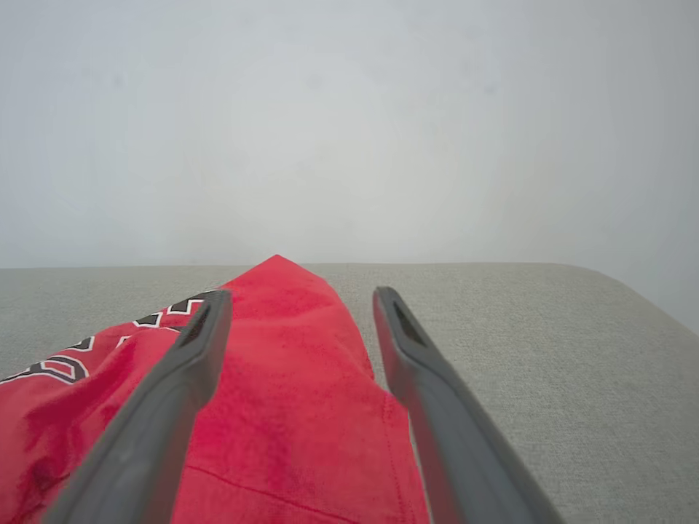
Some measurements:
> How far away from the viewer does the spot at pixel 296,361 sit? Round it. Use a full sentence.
The spot at pixel 296,361 appears at a camera distance of 23 cm.
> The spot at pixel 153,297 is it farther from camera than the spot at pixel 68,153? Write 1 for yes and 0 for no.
0
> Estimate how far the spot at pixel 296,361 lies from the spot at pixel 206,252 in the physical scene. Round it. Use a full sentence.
As the crow flies, the spot at pixel 206,252 to the spot at pixel 296,361 is 50 cm.
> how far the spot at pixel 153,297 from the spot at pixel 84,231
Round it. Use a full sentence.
The vector from the spot at pixel 153,297 to the spot at pixel 84,231 has a length of 40 cm.
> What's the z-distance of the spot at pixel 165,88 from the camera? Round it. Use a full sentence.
The distance between the camera and the spot at pixel 165,88 comes out to 55 cm.
